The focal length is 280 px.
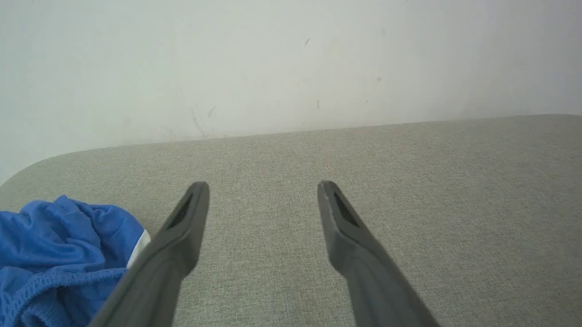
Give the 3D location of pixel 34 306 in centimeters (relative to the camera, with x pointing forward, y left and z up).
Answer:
(16.1, 15.9, -8.9)

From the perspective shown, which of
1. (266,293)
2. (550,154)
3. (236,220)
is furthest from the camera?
(550,154)

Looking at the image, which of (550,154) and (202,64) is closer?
(550,154)

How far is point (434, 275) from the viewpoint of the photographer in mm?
244

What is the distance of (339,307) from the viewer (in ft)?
0.734

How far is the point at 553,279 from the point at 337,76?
0.446m

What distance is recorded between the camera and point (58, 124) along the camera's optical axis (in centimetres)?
55.4

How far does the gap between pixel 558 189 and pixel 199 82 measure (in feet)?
1.853

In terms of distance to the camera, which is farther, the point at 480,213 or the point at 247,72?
the point at 247,72

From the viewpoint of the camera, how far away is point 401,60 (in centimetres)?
56.8

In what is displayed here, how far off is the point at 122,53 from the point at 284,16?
1.007 feet

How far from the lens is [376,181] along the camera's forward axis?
344 mm

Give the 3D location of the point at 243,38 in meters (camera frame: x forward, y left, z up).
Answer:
(0.502, 0.088, 0.230)

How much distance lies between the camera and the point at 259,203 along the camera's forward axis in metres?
0.314

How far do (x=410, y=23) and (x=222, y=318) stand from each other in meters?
0.564

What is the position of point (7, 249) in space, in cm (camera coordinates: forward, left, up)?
(19.8, 21.9, -6.7)

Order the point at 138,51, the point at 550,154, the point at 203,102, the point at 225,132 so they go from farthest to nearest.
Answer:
the point at 225,132
the point at 203,102
the point at 138,51
the point at 550,154

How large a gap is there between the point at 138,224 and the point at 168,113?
1.221ft

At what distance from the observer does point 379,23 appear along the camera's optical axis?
1.701 feet

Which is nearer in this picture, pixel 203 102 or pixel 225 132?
pixel 203 102

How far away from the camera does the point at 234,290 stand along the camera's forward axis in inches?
9.20

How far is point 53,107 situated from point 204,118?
0.308m

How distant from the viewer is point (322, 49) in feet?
1.752
